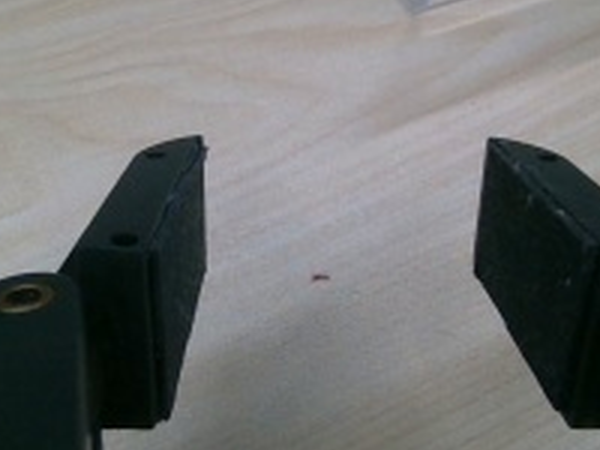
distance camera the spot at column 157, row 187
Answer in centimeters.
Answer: 8.8
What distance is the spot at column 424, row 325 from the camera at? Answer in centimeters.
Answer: 13.3
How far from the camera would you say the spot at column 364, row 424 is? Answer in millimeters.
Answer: 124
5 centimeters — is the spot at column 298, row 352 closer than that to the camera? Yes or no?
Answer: No
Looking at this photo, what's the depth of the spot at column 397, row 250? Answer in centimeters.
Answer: 14.1
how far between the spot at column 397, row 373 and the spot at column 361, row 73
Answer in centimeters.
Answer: 7.6
